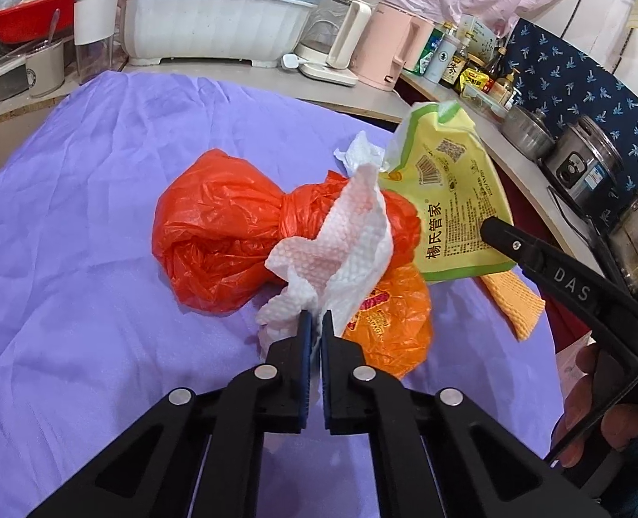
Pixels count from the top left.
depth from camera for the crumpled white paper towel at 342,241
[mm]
124 mm

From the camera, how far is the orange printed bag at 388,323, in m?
0.166 m

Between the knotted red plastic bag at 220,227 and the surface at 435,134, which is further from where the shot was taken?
the surface at 435,134

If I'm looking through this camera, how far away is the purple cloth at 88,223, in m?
0.147 m

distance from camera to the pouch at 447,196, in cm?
19.5 cm

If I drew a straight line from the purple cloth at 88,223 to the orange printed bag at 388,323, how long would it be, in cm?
21.6 cm

